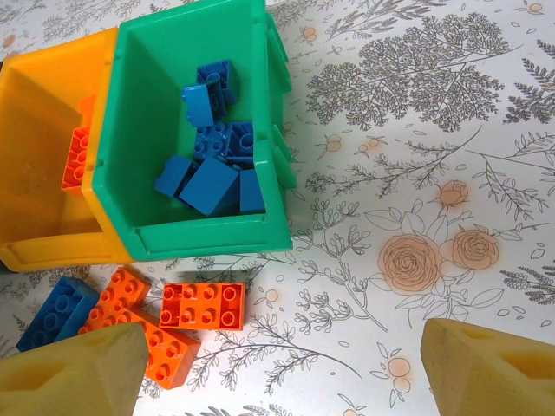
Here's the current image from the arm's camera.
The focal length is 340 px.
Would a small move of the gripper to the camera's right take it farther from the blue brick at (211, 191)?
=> yes
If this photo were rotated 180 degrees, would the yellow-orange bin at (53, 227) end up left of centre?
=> no
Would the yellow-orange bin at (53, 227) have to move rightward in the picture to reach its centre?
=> yes
